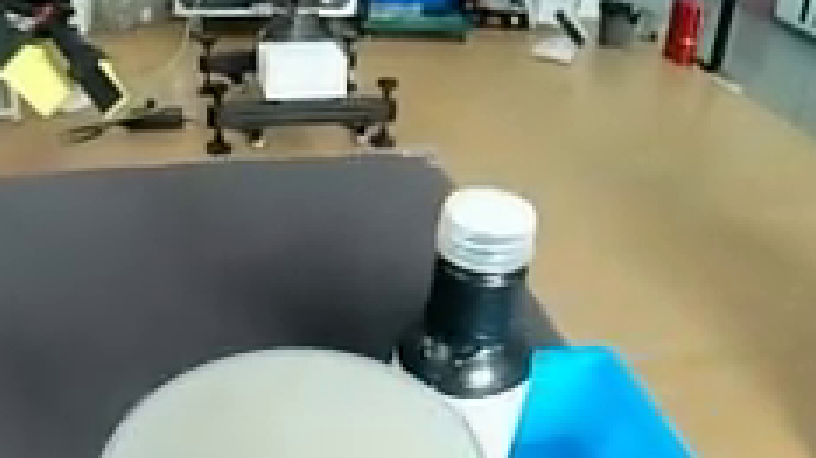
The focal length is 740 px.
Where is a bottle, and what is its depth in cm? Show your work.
Pixel: (464, 347)
Edges: (422, 317), (529, 350)
Apparent size = sqrt((529 - 422)^2 + (350 - 317)^2) = 112 px
True size ≈ 5.0 cm
Depth = focal length * true size / apparent size = 740 * 5.0 / 112 = 33.0 cm
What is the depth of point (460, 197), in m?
0.299
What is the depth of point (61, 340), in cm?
52.2
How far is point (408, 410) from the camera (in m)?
0.078
